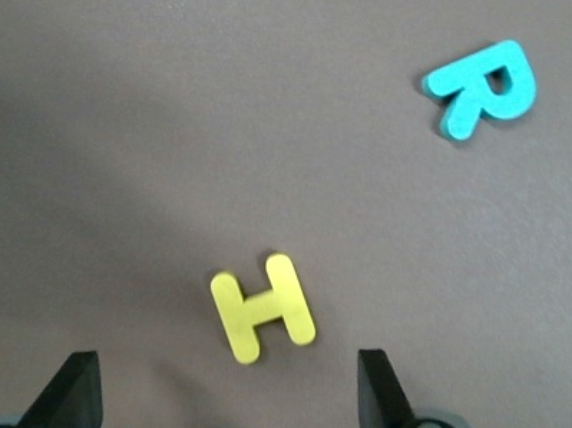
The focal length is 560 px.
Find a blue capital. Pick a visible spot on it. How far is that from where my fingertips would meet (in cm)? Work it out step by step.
Where the fingertips would meet: pixel (228, 367), depth: about 16.4 cm
Blue capital: pixel (460, 83), depth: about 19.0 cm
Forward = object depth - fingertip depth = 19.0 - 16.4 = 2.6 cm
Right of the fingertips: about 7.8 cm
Down from the fingertips: about -8.8 cm
Total distance = sqrt(forward^2 + right^2 + down^2) = sqrt(2.6^2 + 7.8^2 + (-8.8)^2) = 12.0 cm
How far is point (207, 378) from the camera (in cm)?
20.0
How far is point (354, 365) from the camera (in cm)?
19.8
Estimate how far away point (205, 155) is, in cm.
20.2
